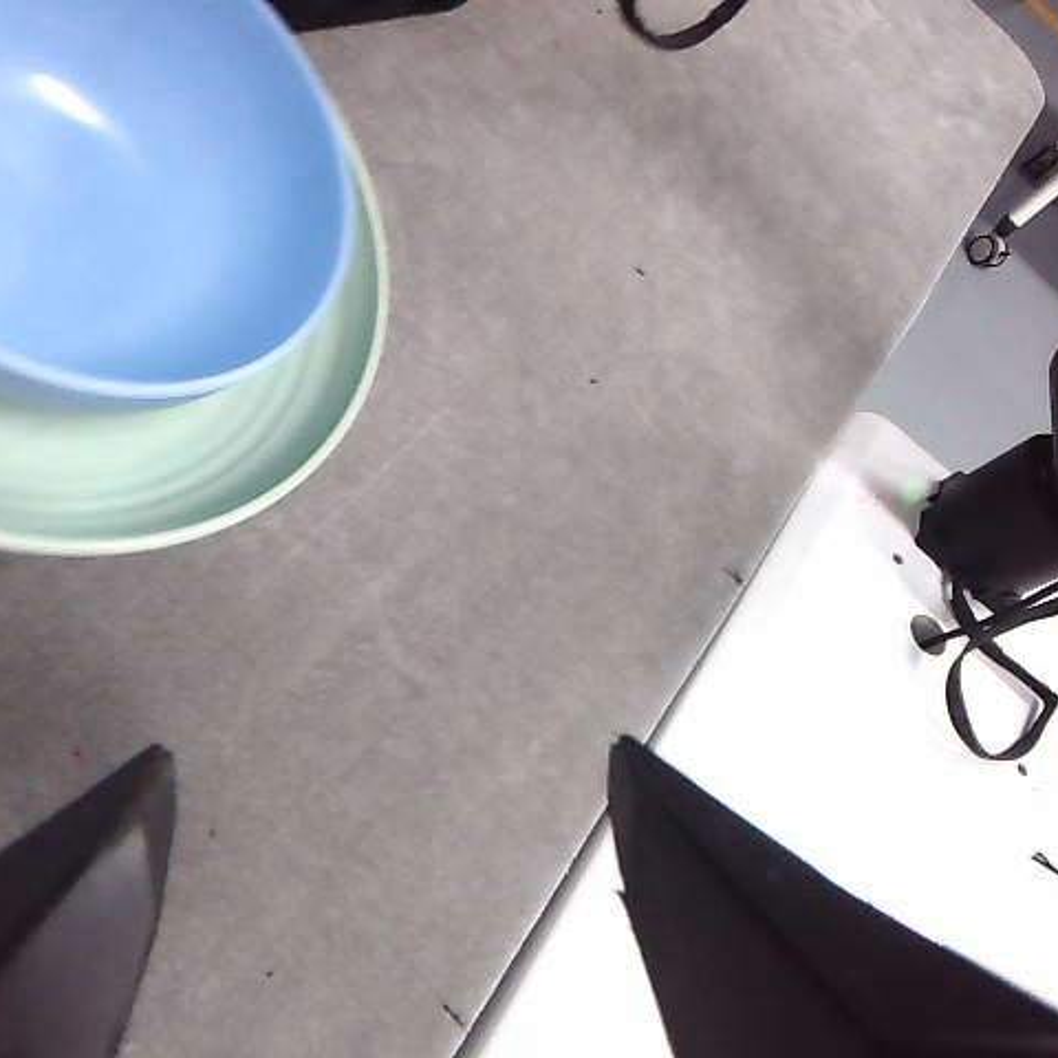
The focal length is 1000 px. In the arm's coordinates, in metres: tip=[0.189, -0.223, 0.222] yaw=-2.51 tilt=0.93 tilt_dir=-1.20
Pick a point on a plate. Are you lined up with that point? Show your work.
Plate: pixel (73, 472)
Spot straight below the gripper: (174, 971)
Error right in the picture ≈ -0.050 m
Error up in the picture ≈ 0.131 m
Picture right, in the arm's axes = (cos(yaw), sin(yaw)) = (cos(-2.51), sin(-2.51)) = (-0.807, -0.590)
Picture up, in the arm's axes = (-sin(yaw), cos(yaw)) = (0.590, -0.807)
Move = error right · picture right + error up · picture up = -0.050 · (-0.807, -0.590) + 0.131 · (0.590, -0.807) = (0.118, -0.076) m
New position = tip + move = (0.189, -0.223) + (0.118, -0.076) = (0.307, -0.299) m
Distance to move = √(0.118² + (-0.076)²) = 0.140 m
Lined up (within 0.02 m)? 0.140 ≥ 0.02, so no
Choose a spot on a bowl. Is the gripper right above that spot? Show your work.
Bowl: pixel (51, 186)
Spot straight below the gripper: (174, 971)
Error right in the picture ≈ -0.071 m
Error up in the picture ≈ 0.221 m
Picture right, in the arm's axes = (cos(yaw), sin(yaw)) = (cos(-2.51), sin(-2.51)) = (-0.807, -0.590)
Picture up, in the arm's axes = (-sin(yaw), cos(yaw)) = (0.590, -0.807)
Move = error right · picture right + error up · picture up = -0.071 · (-0.807, -0.590) + 0.221 · (0.590, -0.807) = (0.188, -0.136) m
New position = tip + move = (0.189, -0.223) + (0.188, -0.136) = (0.377, -0.359) m
Distance to move = √(0.188² + (-0.136)²) = 0.232 m
Lined up (within 0.02 m)? 0.232 ≥ 0.02, so no
